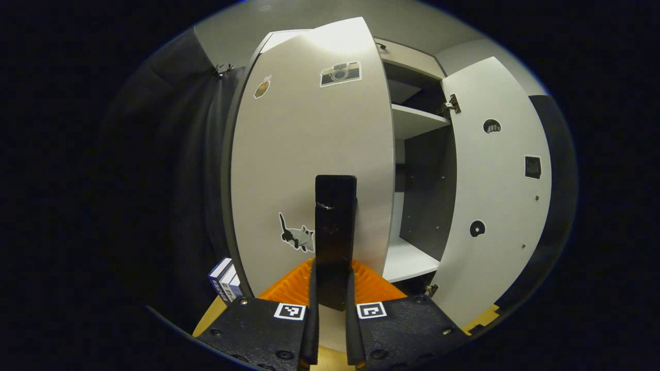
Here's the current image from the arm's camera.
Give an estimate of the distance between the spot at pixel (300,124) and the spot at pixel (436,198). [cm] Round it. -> roughly 39 centimeters
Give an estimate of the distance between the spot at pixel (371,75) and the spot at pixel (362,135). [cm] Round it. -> roughly 8 centimeters
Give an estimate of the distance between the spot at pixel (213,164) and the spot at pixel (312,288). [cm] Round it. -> roughly 71 centimeters
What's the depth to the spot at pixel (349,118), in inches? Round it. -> roughly 5 inches
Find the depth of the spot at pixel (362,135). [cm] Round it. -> roughly 13 centimeters
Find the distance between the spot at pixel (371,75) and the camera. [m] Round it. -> roughly 0.13 meters
